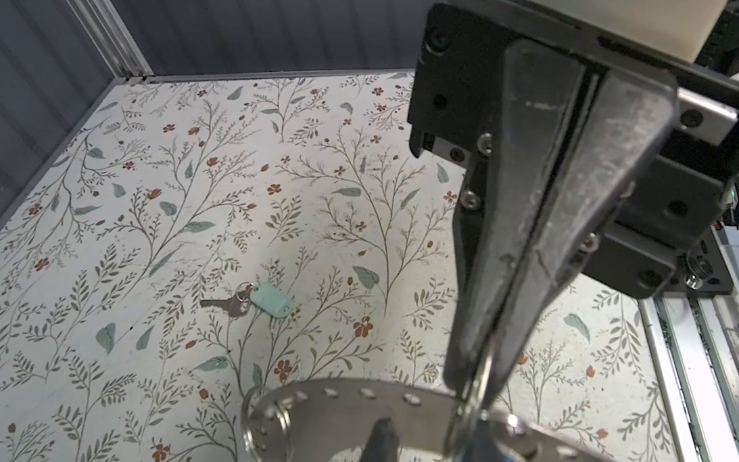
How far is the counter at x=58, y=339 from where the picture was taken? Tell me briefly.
Around 49.3 centimeters.
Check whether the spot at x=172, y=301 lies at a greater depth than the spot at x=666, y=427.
Yes
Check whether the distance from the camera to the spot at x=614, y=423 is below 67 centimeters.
Yes
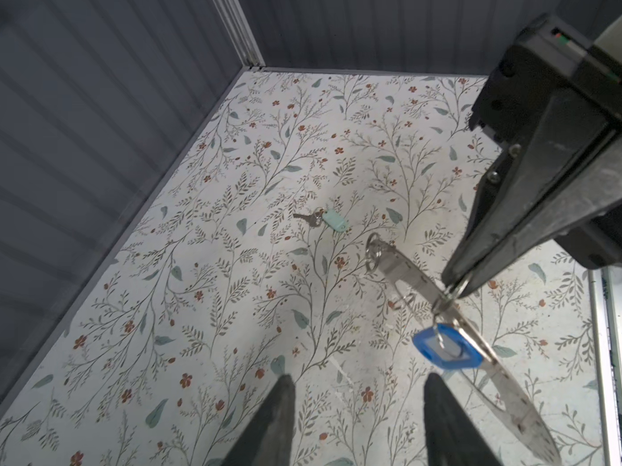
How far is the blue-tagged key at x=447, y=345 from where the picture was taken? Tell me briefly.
Around 12.6 centimeters.
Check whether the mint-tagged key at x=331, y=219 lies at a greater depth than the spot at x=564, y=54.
Yes
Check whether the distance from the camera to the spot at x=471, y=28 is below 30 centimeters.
No
